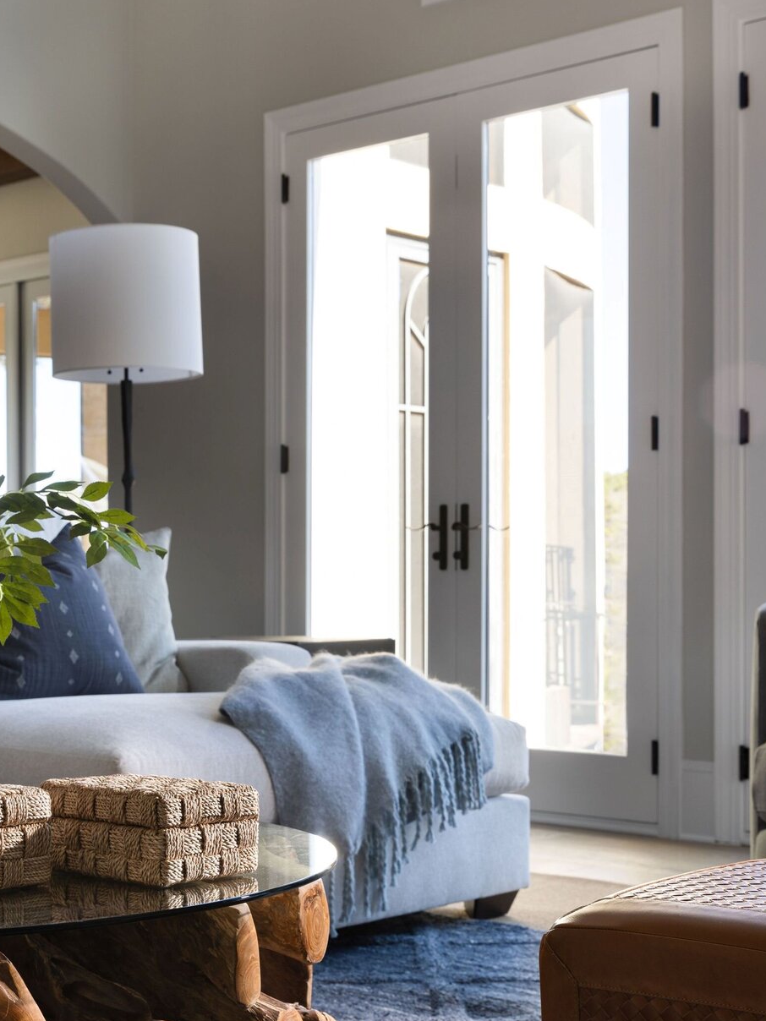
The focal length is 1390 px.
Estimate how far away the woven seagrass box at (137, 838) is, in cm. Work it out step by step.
Edge pixels: (50, 824), (258, 838)
Real size ≈ 19.1 cm
Size in pixels = √((258 - 50)² + (838 - 824)²) = 208 px
Depth = focal length × real size / size in pixels = 1390 × 19.1 / 208 = 127.6 cm
